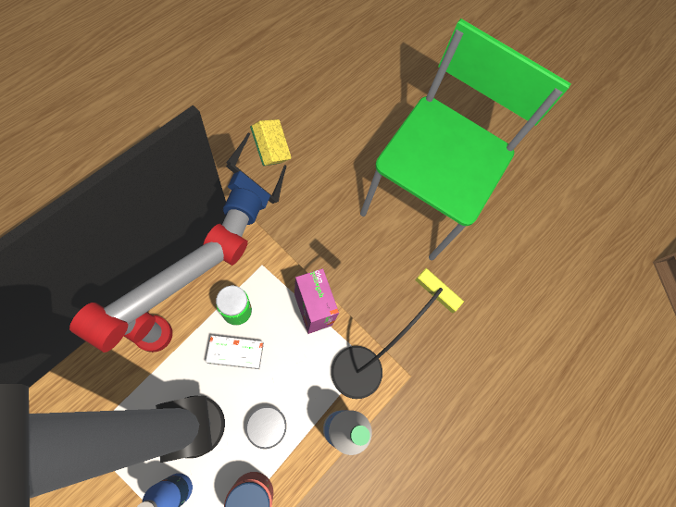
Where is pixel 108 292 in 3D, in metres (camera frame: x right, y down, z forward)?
(-0.575, 0.099, 1.189)

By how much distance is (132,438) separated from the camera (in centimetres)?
56.4

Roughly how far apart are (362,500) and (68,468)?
1617 millimetres

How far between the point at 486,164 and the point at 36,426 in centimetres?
172.1

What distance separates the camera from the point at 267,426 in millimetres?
978

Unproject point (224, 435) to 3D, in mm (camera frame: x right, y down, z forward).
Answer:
(-240, 385, 996)

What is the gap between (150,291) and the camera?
815 millimetres

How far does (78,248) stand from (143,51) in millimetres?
1787

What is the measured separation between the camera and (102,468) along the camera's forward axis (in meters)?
0.503

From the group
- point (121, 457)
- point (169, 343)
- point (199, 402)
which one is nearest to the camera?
point (121, 457)

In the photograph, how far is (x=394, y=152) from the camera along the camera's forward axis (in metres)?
1.792

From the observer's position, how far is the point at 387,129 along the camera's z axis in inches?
93.05

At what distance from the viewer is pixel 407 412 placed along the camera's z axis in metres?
1.935

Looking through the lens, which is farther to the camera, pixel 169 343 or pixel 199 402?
pixel 169 343

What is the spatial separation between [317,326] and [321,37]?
1.992 m

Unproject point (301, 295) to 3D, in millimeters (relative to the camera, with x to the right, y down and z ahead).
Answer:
(-74, 86, 959)

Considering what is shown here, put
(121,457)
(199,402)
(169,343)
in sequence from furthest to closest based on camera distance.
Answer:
(169,343)
(199,402)
(121,457)

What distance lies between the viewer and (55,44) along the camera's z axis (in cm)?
232.0

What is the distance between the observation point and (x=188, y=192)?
1117 millimetres

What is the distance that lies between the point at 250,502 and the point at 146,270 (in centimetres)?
67.8

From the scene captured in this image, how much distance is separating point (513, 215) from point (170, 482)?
1.942 m
